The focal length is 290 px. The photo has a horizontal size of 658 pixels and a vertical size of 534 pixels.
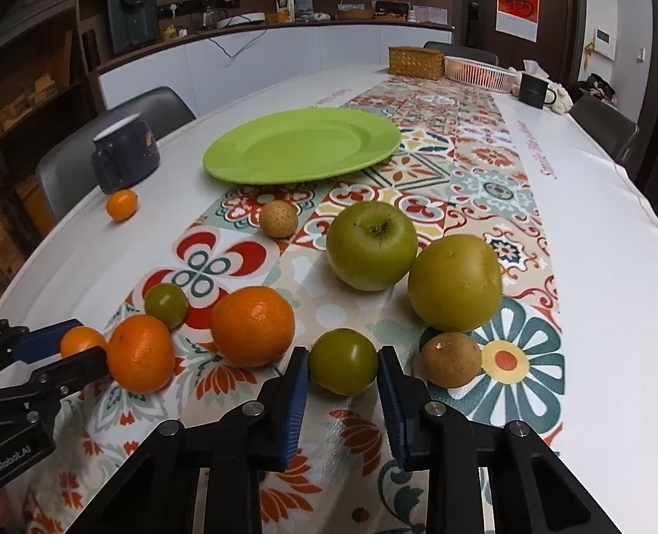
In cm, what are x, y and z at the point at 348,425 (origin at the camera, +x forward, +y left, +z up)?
(11.3, -0.8, -7.1)

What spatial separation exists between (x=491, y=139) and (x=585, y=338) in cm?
32.1

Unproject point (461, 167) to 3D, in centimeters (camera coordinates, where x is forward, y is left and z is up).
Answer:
(26.8, -13.9, 10.7)

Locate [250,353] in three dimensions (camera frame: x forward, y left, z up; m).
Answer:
(0.116, 0.034, -0.037)

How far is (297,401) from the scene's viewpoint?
86 mm

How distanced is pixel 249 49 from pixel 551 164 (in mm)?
1383

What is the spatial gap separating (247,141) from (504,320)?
1.091ft

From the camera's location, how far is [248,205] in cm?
23.6

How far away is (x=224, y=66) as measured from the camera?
3.238ft

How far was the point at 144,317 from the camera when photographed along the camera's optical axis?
0.122m

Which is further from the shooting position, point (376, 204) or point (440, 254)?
point (376, 204)

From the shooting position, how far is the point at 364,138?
300mm

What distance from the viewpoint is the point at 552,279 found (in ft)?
0.520

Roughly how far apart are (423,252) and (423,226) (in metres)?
0.077

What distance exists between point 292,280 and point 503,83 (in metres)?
0.933

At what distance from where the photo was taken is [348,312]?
156 millimetres

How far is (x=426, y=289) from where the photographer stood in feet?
0.405

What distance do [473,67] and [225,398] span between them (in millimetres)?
950

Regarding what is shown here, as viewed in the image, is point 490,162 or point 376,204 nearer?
point 376,204

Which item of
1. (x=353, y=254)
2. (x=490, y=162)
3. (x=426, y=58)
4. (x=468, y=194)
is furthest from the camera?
(x=426, y=58)

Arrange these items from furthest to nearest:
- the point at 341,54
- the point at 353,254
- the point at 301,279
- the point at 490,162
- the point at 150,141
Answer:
the point at 341,54 → the point at 150,141 → the point at 490,162 → the point at 301,279 → the point at 353,254

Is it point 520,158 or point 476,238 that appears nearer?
point 476,238

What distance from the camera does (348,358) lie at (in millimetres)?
107
